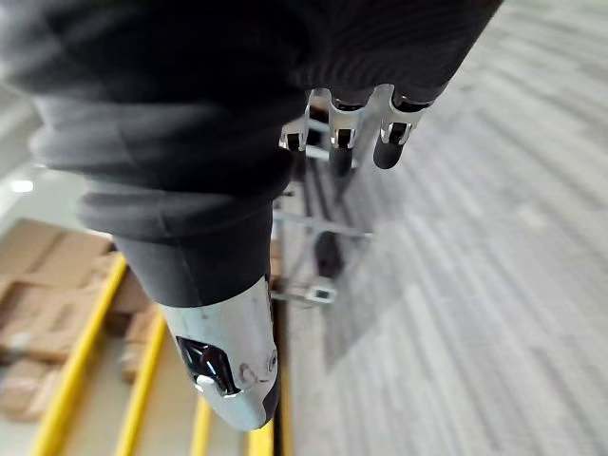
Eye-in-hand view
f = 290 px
How far off is the point at 525,356 from whoever took this picture?
A. 35.1 centimetres
B. 68.2 centimetres
Answer: B
How far off is the point at 467,252 from whoever took this picture?
A. 181.9 centimetres
B. 88.6 centimetres
Answer: B
How far off is the point at 206,275 from whoever took this picture?
A. 3.1 centimetres
B. 6.5 centimetres
Answer: B
How far off is the point at 484,434 from whoever took this picture?
A. 37.5 centimetres
B. 74.0 centimetres
C. 19.0 centimetres
D. 9.7 centimetres
Answer: B
